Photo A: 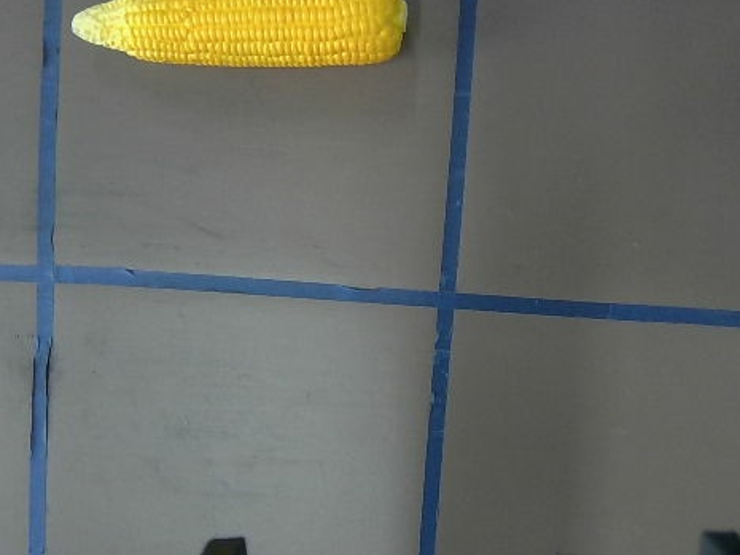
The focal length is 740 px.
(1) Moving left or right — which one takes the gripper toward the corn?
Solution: Left
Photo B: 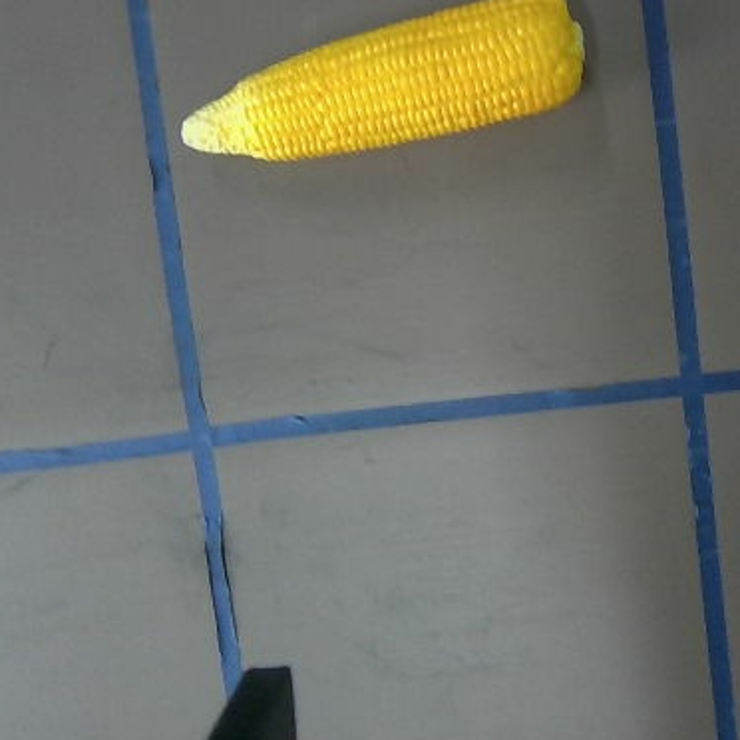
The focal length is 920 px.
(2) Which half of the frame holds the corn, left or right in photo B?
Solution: Right
